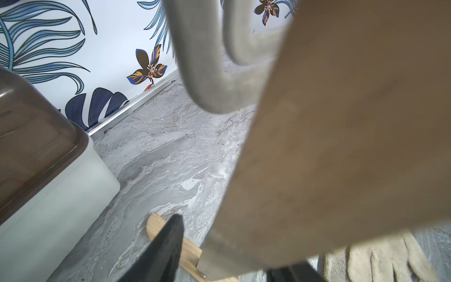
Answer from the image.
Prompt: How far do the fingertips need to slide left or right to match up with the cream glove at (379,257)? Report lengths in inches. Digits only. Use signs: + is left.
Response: -10.1

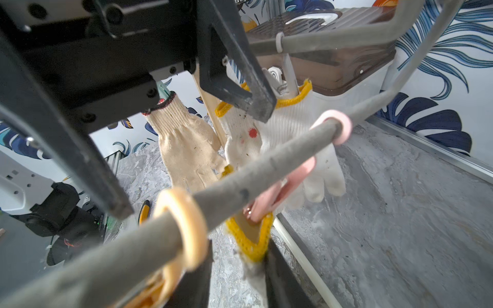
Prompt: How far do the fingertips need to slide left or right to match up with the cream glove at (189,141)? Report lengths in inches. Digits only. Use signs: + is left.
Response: 3.7

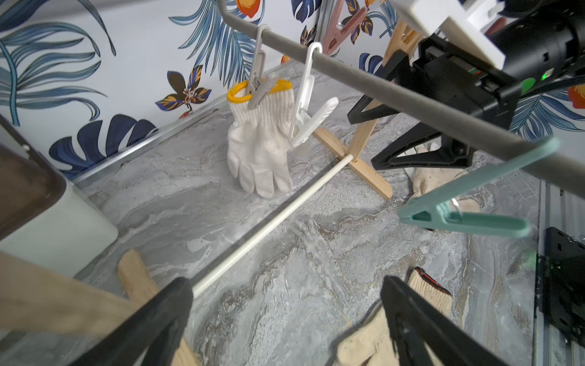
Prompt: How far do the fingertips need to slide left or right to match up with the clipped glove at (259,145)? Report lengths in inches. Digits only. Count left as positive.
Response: 1.7

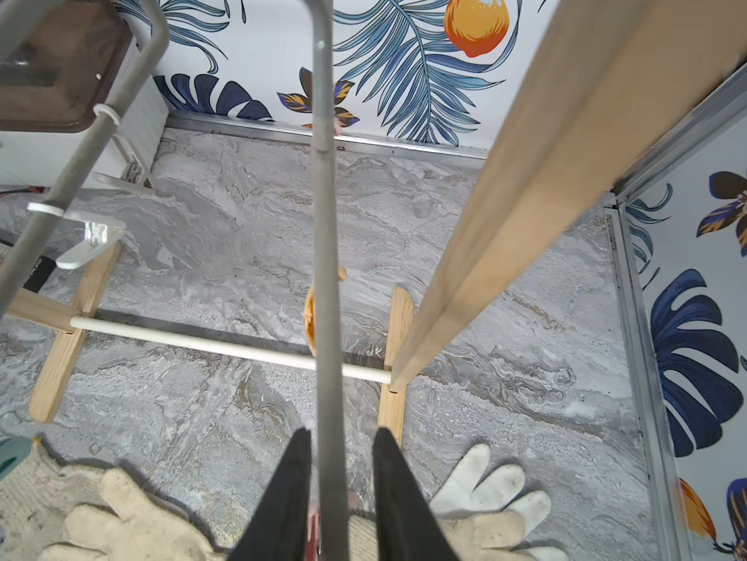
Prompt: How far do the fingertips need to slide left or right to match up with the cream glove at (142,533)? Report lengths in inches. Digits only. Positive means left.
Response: 8.5

